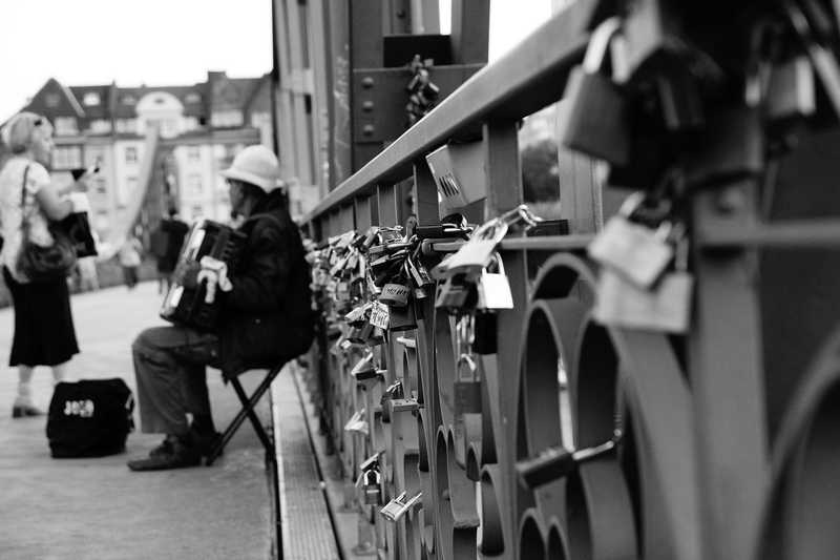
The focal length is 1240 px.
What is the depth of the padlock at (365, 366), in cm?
334.2
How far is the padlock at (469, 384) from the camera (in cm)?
179.1
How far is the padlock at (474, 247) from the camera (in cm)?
159.1
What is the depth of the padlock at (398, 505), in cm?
264.8
